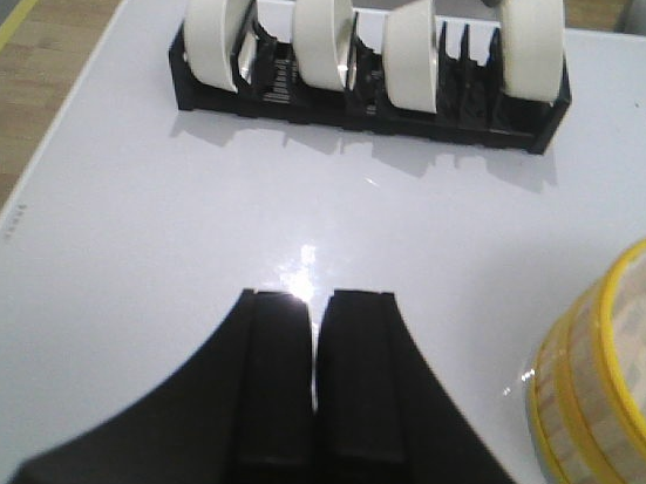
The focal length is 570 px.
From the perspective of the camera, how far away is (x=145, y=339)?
483mm

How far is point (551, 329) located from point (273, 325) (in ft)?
1.398

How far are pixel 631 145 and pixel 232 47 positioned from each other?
0.444m

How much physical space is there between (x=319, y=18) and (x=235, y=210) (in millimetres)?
208

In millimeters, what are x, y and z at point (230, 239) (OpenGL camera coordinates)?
(-87, 2, -541)

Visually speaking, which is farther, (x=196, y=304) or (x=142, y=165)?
(x=142, y=165)

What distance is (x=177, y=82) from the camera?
0.601 meters

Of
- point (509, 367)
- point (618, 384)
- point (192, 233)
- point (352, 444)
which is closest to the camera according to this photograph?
point (352, 444)

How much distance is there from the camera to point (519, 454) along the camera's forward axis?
17.66 inches

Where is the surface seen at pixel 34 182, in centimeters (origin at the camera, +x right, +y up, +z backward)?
(-28.5, 5.9, -56.6)

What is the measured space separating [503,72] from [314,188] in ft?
0.731

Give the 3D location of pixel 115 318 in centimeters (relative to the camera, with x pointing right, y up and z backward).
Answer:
(-17.6, -6.4, -49.3)

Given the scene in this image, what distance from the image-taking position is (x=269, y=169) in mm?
590

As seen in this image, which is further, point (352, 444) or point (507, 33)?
point (507, 33)

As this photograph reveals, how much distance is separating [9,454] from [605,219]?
55.3 centimetres

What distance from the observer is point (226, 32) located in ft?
1.876

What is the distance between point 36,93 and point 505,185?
5.280 feet

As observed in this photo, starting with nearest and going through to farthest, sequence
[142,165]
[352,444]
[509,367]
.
1. [352,444]
2. [509,367]
3. [142,165]

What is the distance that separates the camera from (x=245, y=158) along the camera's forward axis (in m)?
0.597

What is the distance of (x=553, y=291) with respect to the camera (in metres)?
0.526

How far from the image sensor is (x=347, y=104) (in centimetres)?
60.8

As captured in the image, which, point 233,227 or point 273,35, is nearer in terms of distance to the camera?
point 233,227

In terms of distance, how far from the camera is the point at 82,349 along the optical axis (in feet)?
1.561
